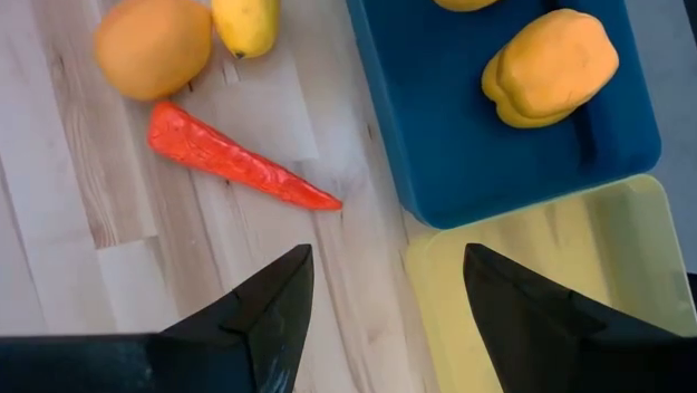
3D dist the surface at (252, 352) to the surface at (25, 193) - 11.6 inches
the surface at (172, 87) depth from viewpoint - 10.0 inches
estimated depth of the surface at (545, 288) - 2.9 inches
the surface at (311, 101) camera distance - 11.4 inches
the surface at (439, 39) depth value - 12.0 inches
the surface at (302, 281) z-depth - 3.5 inches
